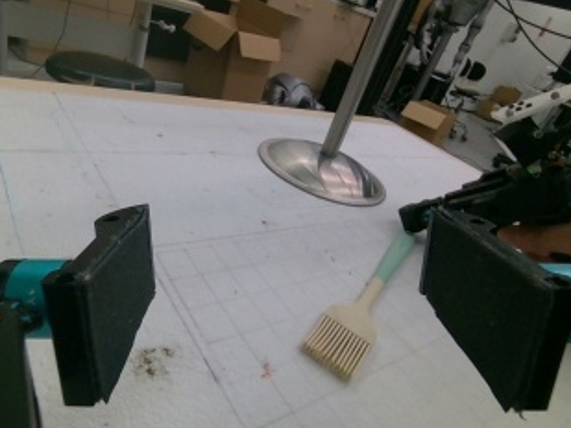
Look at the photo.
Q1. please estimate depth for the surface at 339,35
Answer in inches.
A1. About 132.1 inches from the camera.

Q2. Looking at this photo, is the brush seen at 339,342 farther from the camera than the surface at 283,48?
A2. No.

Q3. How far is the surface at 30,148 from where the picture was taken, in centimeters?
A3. Maybe 29.3 centimeters.

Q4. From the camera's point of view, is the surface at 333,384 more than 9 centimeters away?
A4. Yes.

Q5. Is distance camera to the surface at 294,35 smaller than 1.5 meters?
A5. No.

